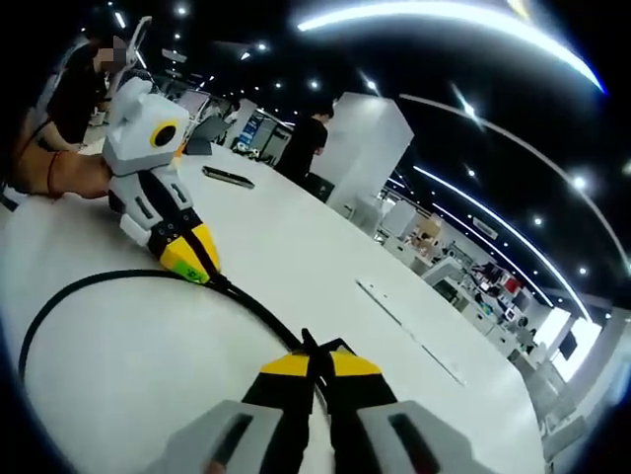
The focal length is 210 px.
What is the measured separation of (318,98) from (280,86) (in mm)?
1138

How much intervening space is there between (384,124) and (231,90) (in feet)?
15.87

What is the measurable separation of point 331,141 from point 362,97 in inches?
38.03

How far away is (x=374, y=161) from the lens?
281.7 cm

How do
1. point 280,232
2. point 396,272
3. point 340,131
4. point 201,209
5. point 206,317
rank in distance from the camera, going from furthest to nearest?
point 340,131, point 396,272, point 280,232, point 201,209, point 206,317

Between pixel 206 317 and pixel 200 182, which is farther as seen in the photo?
pixel 200 182

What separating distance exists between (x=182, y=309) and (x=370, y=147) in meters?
3.04

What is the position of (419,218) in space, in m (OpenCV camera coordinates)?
(1.230, -0.400, 2.290)

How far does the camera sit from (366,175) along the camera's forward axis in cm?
289.6

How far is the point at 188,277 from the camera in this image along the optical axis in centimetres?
16.0

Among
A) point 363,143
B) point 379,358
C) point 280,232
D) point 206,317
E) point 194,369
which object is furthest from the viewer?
point 363,143

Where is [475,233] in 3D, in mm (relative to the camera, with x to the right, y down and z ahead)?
(4516, -522, 4694)

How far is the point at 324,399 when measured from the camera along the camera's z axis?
5.24 inches

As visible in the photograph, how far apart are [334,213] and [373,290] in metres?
0.78

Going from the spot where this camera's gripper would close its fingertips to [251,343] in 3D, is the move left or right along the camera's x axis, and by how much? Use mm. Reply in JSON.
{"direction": "left", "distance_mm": 64}

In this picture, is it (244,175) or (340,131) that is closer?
(244,175)

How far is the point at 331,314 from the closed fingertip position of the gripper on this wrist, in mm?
126

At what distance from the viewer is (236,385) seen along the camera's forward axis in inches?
4.30

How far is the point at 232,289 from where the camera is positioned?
0.602ft

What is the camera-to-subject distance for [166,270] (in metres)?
0.15

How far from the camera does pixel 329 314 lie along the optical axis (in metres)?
0.25

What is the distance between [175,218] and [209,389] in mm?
145

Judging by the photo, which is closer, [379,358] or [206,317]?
[206,317]

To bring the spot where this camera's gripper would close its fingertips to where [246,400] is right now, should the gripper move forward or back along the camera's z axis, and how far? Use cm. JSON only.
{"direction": "back", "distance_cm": 6.8}

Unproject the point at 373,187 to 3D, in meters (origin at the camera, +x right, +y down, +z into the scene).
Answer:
(0.882, -1.031, 3.133)

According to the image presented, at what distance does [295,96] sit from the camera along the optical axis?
408.6cm

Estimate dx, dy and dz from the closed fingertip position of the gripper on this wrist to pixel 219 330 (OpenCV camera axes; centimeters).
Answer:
(-8.9, 0.6, 1.5)
